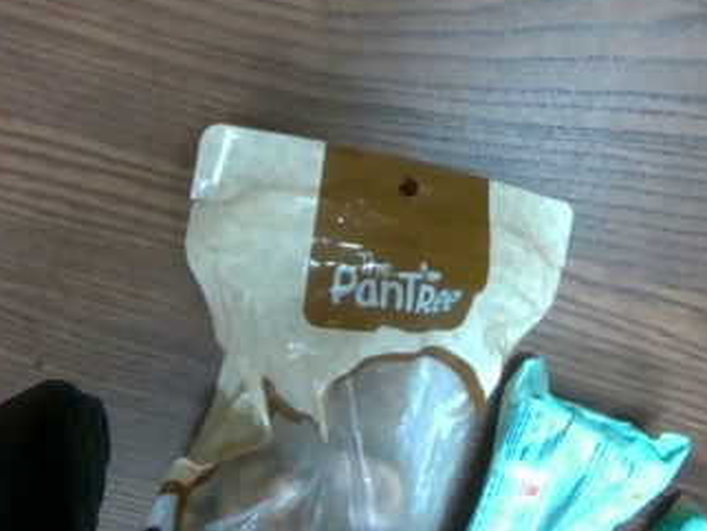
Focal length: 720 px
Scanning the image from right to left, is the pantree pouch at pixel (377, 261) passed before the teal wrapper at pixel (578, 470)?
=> No.
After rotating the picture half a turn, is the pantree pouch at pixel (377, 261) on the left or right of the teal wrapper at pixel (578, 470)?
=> Right.
